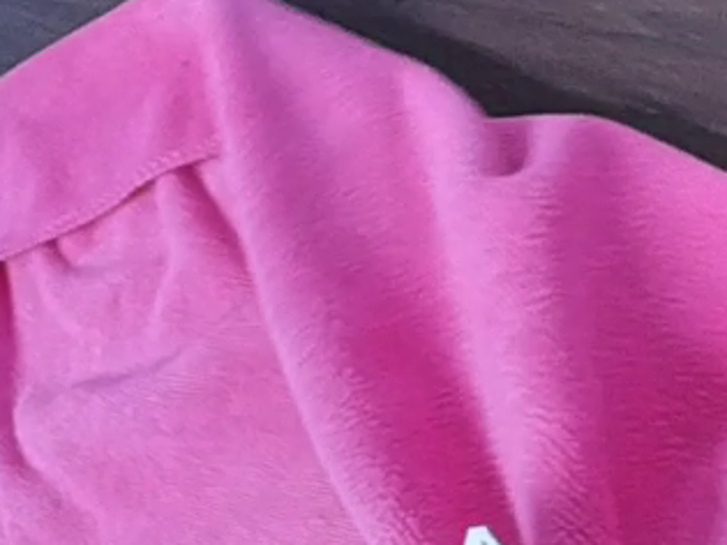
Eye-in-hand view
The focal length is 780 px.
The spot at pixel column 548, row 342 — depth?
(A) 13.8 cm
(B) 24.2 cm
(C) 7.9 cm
A
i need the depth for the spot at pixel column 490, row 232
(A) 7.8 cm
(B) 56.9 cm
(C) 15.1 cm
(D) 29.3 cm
C
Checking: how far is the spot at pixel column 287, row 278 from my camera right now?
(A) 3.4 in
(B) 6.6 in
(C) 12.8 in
B
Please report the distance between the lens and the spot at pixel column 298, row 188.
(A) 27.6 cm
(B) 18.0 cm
B
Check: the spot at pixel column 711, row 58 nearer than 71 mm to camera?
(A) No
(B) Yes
A
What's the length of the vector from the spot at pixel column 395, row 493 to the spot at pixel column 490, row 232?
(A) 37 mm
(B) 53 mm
B
